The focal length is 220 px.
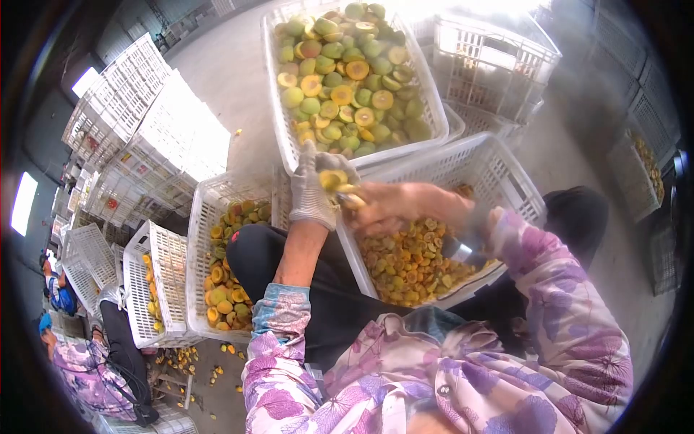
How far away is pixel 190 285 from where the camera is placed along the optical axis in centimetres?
52.6

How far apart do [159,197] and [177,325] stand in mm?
653

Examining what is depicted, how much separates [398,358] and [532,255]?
0.245 metres

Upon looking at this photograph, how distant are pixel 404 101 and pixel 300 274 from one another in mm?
428

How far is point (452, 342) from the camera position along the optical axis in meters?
0.270

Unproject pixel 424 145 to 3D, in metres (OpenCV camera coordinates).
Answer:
(0.151, -0.128, 0.424)

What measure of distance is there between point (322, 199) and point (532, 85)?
588 mm

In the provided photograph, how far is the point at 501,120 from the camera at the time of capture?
0.525m

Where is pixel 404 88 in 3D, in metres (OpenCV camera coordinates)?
(0.127, -0.281, 0.455)

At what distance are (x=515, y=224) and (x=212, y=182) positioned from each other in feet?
2.692

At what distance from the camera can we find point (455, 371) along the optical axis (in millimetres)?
170

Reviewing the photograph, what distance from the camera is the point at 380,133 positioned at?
50.6 centimetres

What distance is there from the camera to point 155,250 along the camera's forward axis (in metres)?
0.608

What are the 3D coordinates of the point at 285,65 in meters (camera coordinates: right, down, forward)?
(-0.164, -0.358, 0.457)

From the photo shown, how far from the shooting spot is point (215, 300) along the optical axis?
0.564 m

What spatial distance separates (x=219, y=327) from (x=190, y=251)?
0.261 metres

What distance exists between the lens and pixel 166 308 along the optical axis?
51.8 cm

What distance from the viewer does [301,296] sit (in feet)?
0.983
